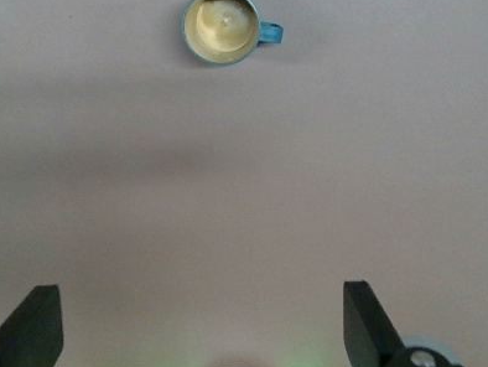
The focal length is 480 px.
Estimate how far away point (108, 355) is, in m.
0.714
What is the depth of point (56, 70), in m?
0.614
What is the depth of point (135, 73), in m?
0.612
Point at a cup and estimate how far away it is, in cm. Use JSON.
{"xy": [224, 29], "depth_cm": 59.2}
